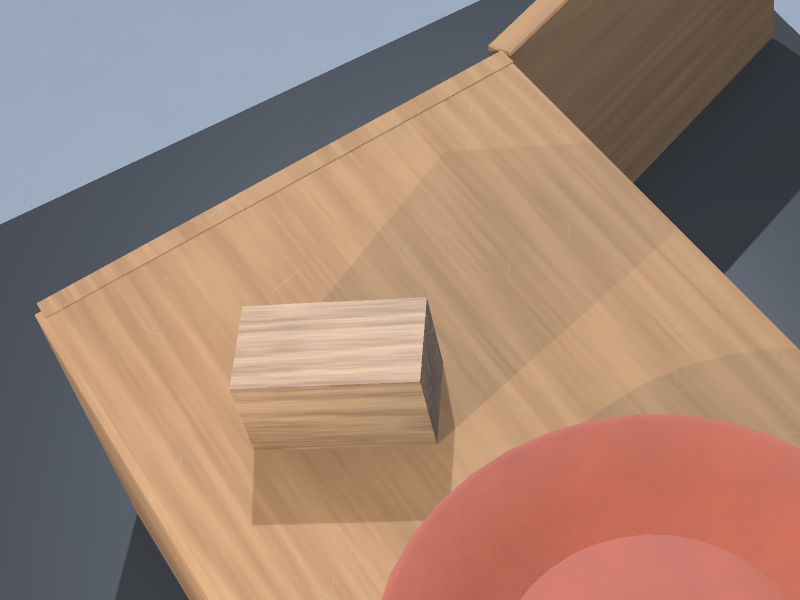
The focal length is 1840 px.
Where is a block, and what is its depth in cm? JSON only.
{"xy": [338, 374], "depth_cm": 72.5}
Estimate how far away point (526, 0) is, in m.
1.159
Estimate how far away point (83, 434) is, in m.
1.001
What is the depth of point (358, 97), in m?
1.129
